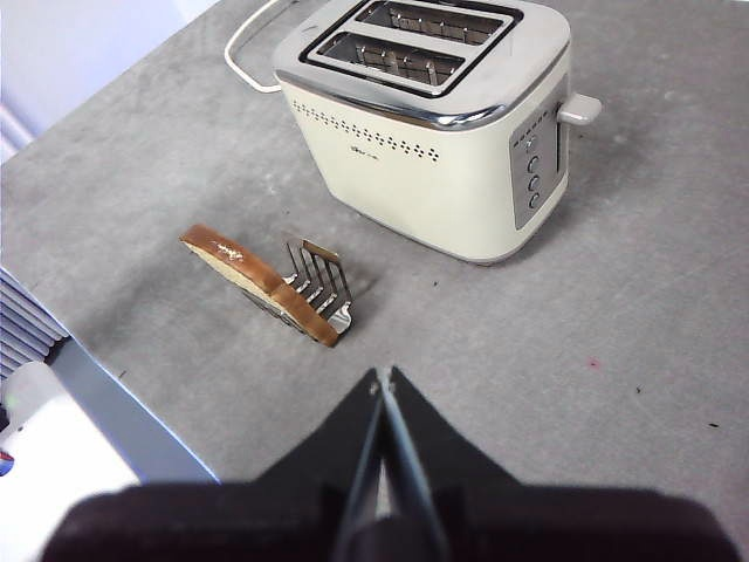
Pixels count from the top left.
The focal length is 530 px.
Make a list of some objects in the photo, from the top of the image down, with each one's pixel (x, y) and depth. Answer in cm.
cream toaster: [445, 125]; 36.7 cm
bread slice: [228, 258]; 37.7 cm
metal toast rack: [318, 275]; 52.6 cm

